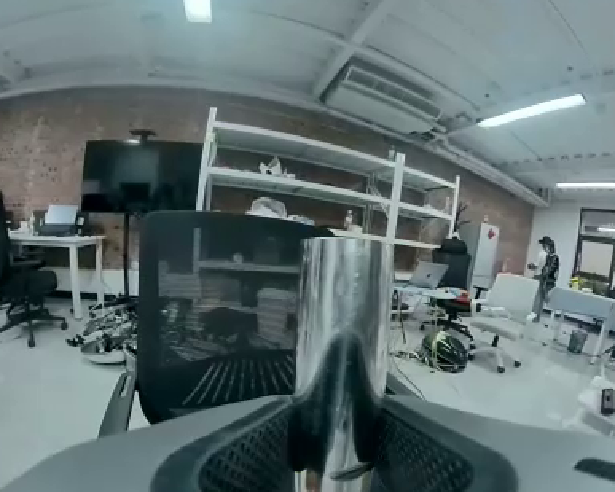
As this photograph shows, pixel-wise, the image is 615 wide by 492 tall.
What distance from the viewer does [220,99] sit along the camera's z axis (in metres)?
2.858

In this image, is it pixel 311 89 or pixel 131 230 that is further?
pixel 311 89

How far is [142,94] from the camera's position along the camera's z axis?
8.422 ft

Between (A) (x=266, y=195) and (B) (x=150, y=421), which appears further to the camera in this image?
(A) (x=266, y=195)

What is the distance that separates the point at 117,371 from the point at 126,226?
162.2cm

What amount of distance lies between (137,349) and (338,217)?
3083 mm

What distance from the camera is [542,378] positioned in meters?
1.522

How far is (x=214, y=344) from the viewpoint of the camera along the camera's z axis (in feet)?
1.635

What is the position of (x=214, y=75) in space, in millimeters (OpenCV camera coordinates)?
(-1197, -2182, 2763)

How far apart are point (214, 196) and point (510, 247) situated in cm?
607.4

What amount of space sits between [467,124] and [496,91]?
66.2 cm

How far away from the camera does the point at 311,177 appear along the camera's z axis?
3.198 m

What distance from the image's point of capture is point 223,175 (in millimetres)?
2320

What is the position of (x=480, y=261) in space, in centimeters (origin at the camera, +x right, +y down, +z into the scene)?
(275.0, 18.7, 331.9)

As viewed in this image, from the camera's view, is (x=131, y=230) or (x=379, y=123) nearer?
(x=131, y=230)

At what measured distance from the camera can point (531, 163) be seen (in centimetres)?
358.3

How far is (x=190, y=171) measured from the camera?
2.409m

